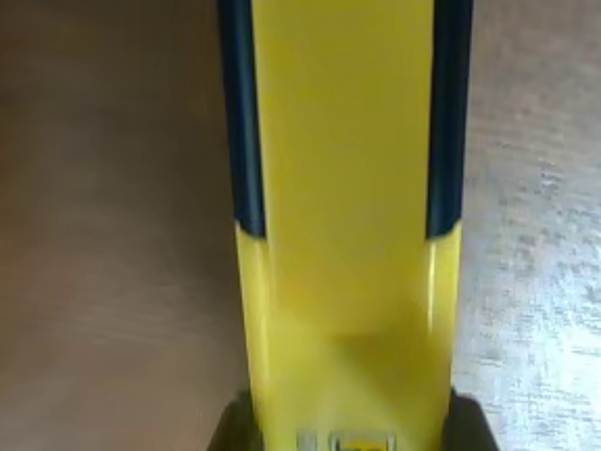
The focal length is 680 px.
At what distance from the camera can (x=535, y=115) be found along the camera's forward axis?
0.285ft

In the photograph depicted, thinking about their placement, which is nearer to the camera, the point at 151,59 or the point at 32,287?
the point at 151,59

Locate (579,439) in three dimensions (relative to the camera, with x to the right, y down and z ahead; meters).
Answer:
(0.048, 0.037, 0.115)

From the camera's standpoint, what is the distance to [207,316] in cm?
11.1

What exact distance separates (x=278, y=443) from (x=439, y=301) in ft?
0.08

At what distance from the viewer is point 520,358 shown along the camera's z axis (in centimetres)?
10.8

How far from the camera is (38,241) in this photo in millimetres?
107

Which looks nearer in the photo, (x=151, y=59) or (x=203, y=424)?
(x=151, y=59)

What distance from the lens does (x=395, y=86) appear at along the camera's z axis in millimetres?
59

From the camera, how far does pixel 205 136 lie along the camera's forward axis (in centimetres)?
9.4

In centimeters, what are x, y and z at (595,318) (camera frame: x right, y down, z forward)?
(4.6, 1.4, 10.2)

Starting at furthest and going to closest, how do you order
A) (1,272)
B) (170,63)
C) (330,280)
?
(1,272)
(170,63)
(330,280)

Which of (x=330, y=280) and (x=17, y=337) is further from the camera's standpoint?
(x=17, y=337)

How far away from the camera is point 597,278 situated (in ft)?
0.32

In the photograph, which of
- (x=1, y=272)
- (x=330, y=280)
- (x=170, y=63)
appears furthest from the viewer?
(x=1, y=272)

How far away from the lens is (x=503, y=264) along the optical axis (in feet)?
0.33

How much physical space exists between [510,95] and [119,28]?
5.1 centimetres

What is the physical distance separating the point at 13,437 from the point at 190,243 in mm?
58

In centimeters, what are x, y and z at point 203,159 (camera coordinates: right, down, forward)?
(-1.3, -0.9, 9.6)

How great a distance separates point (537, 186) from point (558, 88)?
0.047ft

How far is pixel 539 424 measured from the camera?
0.376 feet
